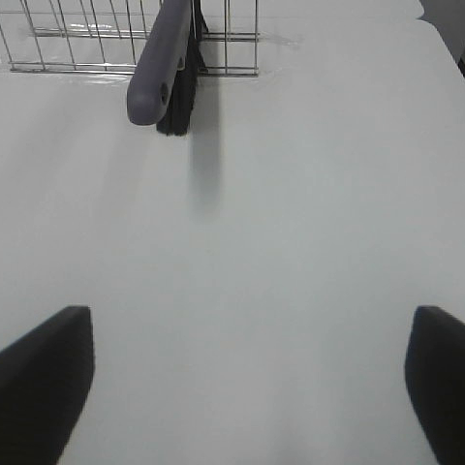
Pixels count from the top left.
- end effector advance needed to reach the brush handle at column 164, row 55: 30.9 cm
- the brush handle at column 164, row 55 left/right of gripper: left
